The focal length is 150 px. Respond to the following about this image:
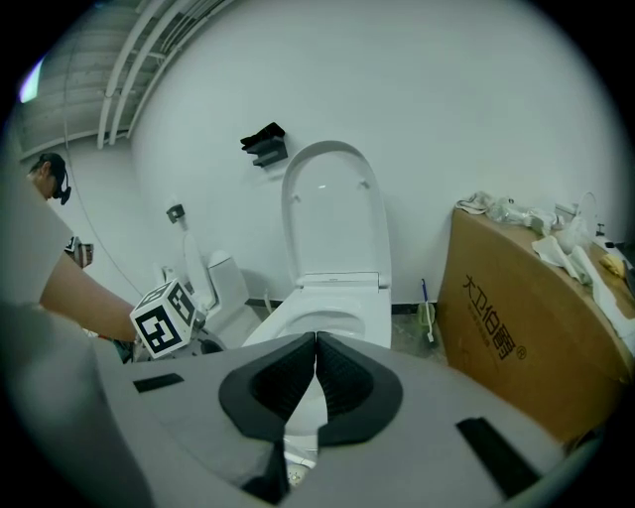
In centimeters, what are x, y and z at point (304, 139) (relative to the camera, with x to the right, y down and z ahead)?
(-6.7, -54.0, 58.3)

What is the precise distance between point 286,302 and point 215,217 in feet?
2.901

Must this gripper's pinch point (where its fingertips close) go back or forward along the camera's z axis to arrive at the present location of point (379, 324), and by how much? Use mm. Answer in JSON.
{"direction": "forward", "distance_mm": 280}

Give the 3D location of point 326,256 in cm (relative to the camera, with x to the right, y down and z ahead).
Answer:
(3.2, -0.1, 57.4)

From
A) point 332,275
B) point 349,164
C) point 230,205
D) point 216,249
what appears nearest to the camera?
point 349,164

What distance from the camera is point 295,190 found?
20.99 inches

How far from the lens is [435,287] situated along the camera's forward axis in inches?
28.36

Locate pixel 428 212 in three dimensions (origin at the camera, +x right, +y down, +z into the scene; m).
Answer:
(0.497, -0.200, 0.577)

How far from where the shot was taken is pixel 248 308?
94.9 centimetres

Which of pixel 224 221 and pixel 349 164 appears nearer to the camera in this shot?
pixel 349 164

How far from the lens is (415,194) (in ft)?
1.847

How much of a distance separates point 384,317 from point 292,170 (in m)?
0.583

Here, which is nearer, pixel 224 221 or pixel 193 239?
pixel 193 239

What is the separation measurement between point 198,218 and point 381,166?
53.03 inches

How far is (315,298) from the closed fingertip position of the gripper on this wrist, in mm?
448

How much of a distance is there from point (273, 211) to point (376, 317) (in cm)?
72.1

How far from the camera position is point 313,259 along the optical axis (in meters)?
0.598

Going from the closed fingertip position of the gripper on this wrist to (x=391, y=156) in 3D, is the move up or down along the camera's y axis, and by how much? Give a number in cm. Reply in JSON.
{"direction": "up", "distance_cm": 47.4}

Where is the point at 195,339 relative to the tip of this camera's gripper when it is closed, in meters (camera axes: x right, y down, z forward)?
(-0.184, 0.076, 0.069)

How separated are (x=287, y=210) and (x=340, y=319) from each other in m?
0.445

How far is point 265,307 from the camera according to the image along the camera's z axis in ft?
3.950

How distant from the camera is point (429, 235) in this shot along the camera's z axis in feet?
2.033

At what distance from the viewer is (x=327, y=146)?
1.453 ft

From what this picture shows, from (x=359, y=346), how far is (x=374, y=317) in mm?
377

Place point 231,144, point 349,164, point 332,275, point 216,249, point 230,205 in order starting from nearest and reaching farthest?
1. point 349,164
2. point 332,275
3. point 231,144
4. point 230,205
5. point 216,249

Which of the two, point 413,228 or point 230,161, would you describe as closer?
point 413,228

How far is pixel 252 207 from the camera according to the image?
82.9cm
